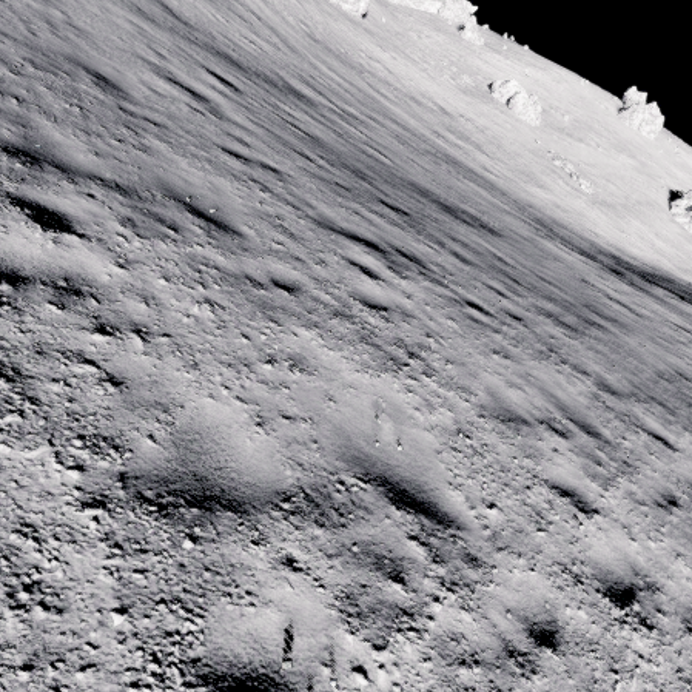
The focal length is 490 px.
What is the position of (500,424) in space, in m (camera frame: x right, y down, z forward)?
(1.79, 0.92, 5.63)

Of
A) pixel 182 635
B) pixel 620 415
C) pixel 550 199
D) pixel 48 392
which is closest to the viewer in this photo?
pixel 182 635

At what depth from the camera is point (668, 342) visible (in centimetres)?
1581

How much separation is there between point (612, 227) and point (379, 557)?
53.0 metres

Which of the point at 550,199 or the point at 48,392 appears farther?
the point at 550,199

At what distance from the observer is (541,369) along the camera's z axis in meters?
7.80

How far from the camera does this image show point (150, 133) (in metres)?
7.32

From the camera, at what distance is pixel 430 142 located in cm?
3231

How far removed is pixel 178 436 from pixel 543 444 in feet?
14.3

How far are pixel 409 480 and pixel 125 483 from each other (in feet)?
7.31

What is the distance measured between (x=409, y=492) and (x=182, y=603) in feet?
6.66

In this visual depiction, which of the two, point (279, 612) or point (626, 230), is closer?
point (279, 612)

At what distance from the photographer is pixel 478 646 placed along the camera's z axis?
3.15 metres

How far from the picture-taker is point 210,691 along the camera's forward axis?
221cm

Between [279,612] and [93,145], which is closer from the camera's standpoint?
[279,612]

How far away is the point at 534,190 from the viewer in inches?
1718

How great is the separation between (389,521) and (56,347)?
8.53ft

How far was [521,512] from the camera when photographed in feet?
14.9

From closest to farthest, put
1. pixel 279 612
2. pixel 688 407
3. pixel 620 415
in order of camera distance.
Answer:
pixel 279 612 → pixel 620 415 → pixel 688 407

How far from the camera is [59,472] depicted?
8.68 feet

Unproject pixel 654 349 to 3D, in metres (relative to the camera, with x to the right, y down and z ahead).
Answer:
(8.74, 0.13, 13.82)

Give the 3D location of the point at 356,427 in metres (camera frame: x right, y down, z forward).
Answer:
(0.10, 0.72, 4.25)

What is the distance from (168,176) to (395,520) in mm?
5123
